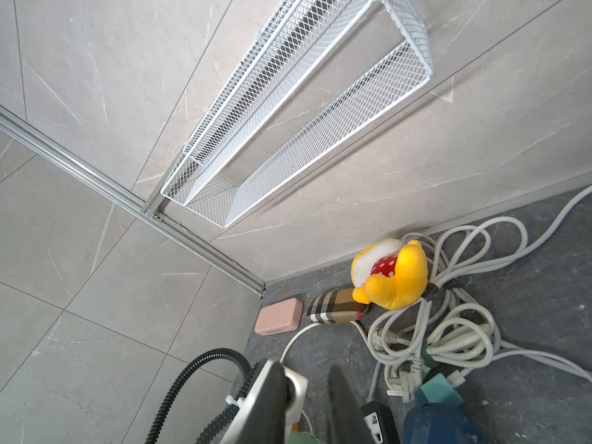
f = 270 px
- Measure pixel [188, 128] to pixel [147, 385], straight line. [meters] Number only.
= 0.583
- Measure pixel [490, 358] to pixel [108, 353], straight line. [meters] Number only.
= 0.763
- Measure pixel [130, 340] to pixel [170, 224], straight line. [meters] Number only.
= 0.298
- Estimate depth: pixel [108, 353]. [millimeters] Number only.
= 645
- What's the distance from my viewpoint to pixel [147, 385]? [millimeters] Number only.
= 670
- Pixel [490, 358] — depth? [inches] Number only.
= 11.4
